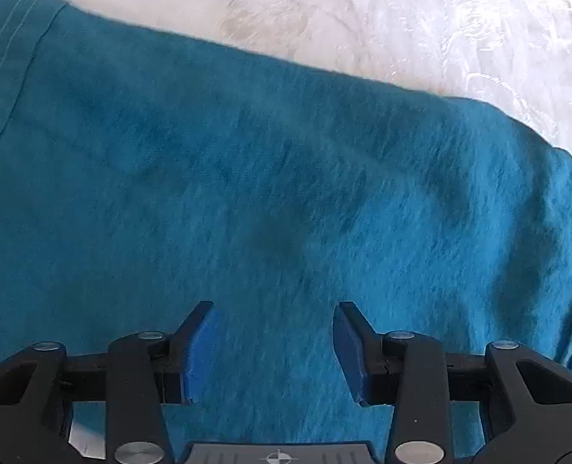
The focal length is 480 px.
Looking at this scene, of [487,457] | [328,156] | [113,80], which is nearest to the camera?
[487,457]

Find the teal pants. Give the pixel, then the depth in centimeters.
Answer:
(255, 189), 22.0 centimeters

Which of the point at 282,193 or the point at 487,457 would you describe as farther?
the point at 282,193

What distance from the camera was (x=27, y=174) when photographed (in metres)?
0.176

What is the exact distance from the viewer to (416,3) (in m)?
0.323

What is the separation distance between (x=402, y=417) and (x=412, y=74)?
274 millimetres

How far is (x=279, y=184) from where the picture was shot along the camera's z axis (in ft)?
0.736

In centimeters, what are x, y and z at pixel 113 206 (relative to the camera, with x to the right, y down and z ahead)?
(-7.3, -1.0, 19.1)

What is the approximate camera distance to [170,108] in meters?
0.211

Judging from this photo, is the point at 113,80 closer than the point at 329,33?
Yes

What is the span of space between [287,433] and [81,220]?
127 mm

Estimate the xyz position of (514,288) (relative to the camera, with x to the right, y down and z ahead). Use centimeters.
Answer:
(13.6, 3.5, 25.9)

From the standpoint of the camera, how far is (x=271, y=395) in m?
0.199

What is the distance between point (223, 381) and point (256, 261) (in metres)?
0.055

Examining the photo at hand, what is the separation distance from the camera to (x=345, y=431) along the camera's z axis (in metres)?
0.204

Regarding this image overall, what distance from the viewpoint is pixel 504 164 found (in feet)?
0.879

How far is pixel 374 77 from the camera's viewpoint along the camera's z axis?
28.9 centimetres

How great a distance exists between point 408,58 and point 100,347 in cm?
26.2
